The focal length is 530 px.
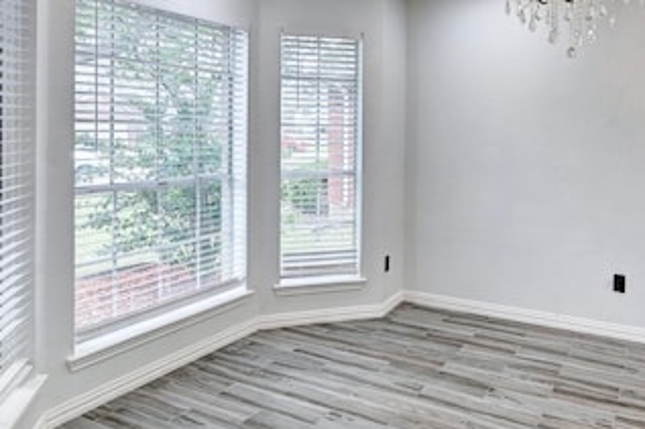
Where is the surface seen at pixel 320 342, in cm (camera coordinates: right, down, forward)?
(1, 86, 386)

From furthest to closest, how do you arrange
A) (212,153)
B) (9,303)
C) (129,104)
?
(212,153) → (129,104) → (9,303)

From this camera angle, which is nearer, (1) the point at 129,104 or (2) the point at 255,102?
(1) the point at 129,104

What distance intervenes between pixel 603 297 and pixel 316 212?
219 centimetres

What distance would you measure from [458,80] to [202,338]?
8.78 ft

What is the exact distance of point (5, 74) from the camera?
2337 millimetres

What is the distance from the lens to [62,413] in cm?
295

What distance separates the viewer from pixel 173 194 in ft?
11.0

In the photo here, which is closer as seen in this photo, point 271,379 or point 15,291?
point 15,291

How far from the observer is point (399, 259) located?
4.55 meters

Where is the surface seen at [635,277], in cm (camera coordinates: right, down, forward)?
(220, 43, 360)

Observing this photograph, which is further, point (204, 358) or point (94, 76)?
point (204, 358)

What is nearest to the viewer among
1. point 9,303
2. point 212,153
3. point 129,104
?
point 9,303

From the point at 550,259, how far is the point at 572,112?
1.11m

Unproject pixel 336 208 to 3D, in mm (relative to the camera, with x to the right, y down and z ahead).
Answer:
(128, -70, 4194)

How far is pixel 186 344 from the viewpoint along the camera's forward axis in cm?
359

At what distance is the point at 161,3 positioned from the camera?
302 cm

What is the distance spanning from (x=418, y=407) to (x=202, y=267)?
1625 millimetres

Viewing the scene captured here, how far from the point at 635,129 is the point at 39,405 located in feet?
12.6

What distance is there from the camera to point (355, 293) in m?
4.30

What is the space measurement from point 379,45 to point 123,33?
1.91m

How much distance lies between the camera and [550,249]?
3.90 m

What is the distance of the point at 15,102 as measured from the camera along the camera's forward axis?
8.00 ft
